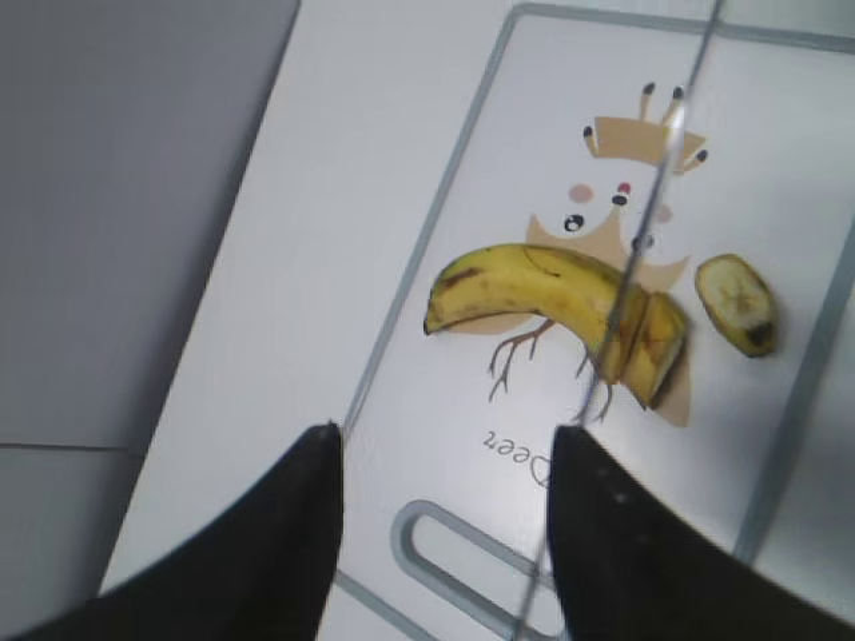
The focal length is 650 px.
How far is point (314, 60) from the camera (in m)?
0.491
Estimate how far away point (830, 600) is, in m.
0.286
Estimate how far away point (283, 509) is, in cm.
8.9
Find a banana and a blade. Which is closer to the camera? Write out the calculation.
Banana: at (738, 299), depth ≈ 30.9 cm
Blade: at (675, 134), depth ≈ 35.9 cm
Compare the depths: 30.9 < 35.9
Answer: banana
